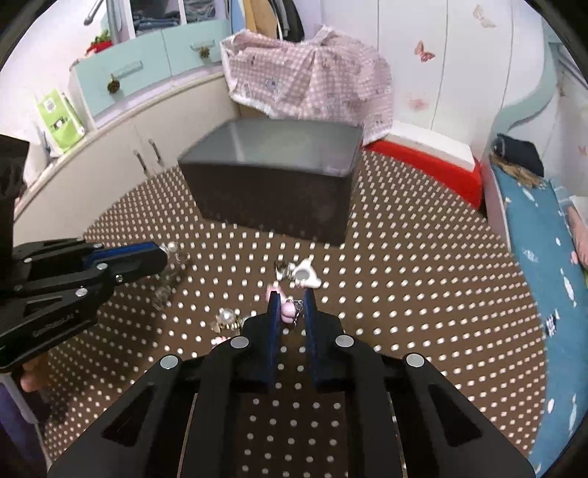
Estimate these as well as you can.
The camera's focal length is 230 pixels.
How far does the camera sit from the white charm at (306, 277)? (in inches)
=> Approx. 6.2 inches.
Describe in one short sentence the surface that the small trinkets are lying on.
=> They are lying on a dark brown surface with white polka dots.
Which sits in front relative to the camera, point (446, 184) or the point at (226, 316)?
=> The point at (226, 316).
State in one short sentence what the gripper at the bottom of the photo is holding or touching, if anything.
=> The gripper's tips are at a small pink and silver trinket, which it seems to be touching or gripping.
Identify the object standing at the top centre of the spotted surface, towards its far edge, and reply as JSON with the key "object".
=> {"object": "dark rectangular box"}
